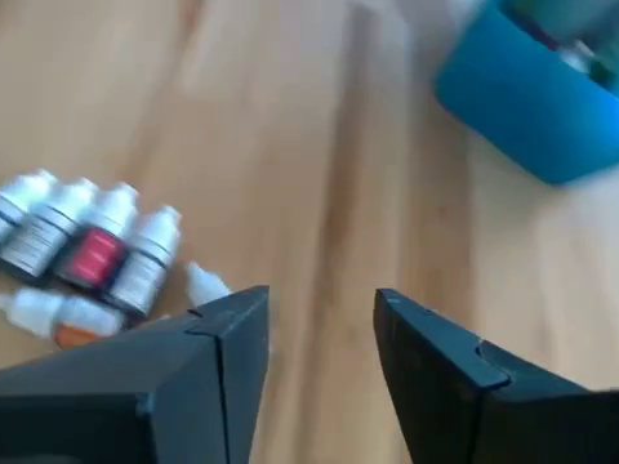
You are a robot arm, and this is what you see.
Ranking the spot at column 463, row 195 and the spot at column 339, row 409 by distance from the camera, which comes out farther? The spot at column 463, row 195.
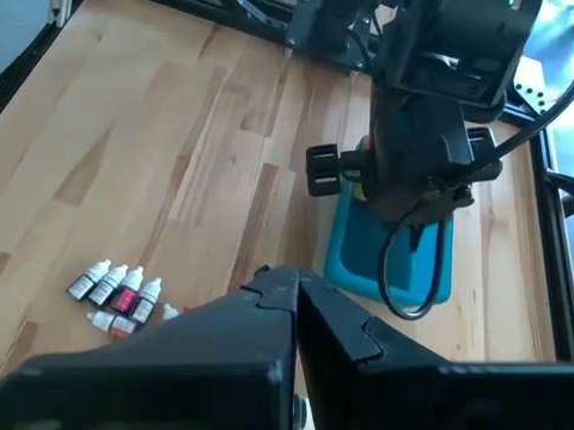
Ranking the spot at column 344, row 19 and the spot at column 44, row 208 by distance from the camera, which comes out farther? The spot at column 344, row 19.
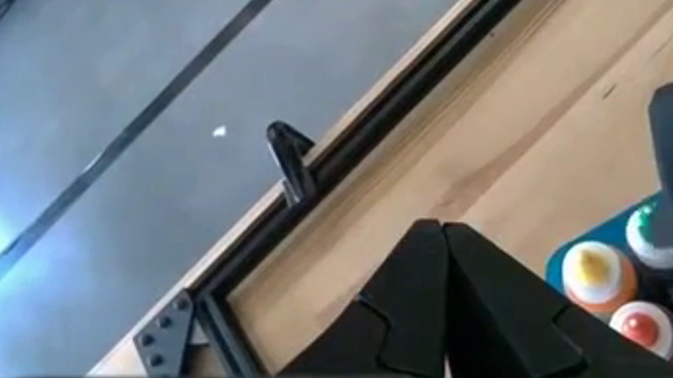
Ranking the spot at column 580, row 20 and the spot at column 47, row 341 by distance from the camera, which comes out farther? The spot at column 47, row 341.
